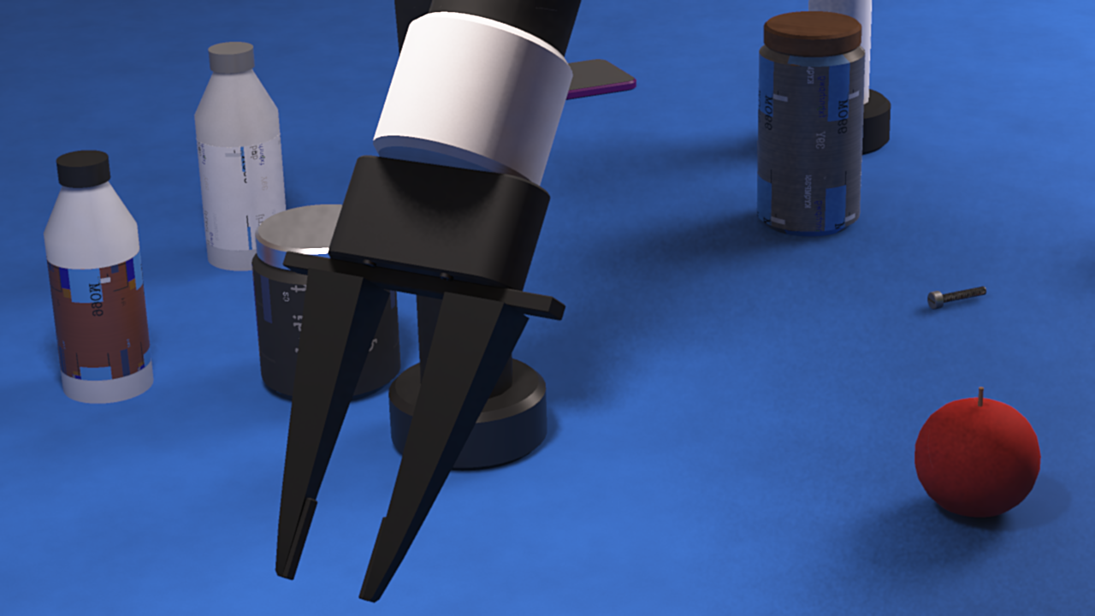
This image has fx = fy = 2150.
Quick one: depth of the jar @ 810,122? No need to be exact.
1.5 m.
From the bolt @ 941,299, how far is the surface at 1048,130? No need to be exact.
0.4 m.
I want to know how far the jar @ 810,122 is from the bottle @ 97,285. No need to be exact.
0.5 m.
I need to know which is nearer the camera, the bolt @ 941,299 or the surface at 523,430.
The surface at 523,430.
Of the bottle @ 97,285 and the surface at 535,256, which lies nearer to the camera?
The bottle @ 97,285.
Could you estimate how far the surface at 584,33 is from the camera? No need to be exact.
2.0 m.
